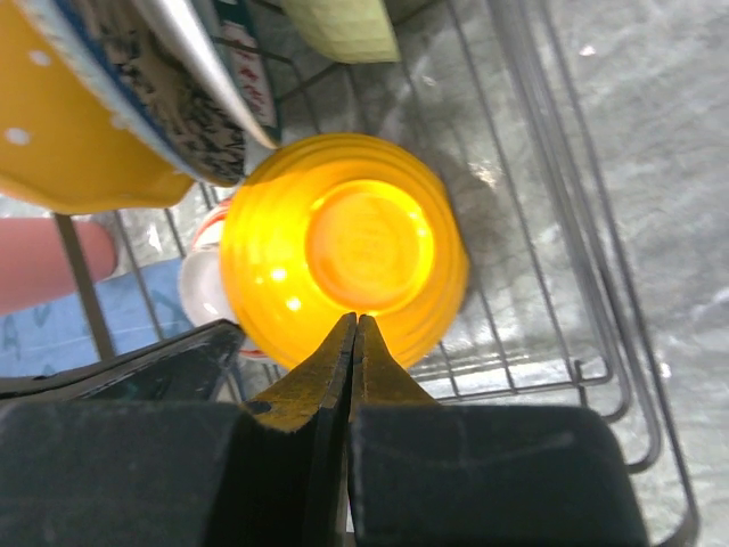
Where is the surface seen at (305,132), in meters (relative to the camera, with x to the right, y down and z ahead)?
(-0.042, -0.087, 0.282)

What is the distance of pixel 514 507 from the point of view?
2.9 centimetres

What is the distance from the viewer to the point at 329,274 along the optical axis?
0.178 m

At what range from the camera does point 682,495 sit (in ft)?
0.716

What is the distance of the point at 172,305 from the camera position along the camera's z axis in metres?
0.369

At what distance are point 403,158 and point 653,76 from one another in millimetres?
113

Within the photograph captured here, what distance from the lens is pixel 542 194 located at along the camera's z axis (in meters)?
0.223

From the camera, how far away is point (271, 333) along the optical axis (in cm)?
19.8

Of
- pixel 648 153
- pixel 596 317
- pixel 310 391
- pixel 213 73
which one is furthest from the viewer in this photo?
pixel 596 317

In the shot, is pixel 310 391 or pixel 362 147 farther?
pixel 362 147

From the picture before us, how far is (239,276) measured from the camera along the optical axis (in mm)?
198

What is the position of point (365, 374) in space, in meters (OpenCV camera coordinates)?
(-0.002, 0.021, 0.093)

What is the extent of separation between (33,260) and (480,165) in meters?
0.333

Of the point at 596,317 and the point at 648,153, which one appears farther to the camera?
the point at 596,317

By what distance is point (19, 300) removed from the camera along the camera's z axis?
0.336 m

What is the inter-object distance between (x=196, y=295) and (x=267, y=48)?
0.163 metres

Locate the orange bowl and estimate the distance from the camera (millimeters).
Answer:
[341, 245], 182 millimeters

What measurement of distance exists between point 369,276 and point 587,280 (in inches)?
4.48
